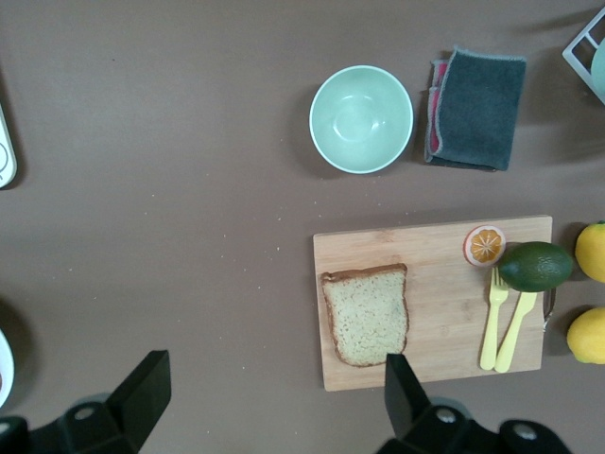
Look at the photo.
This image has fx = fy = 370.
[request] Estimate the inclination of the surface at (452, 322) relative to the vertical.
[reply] 88 deg
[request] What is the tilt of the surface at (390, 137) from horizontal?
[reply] 54 deg
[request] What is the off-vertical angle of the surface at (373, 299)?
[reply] 88 deg
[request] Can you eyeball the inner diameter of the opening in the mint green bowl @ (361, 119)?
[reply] 11.0 cm
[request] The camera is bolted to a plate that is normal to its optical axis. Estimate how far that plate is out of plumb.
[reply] 78 deg
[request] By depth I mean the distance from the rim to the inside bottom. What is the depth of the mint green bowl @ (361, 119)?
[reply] 4.2 cm
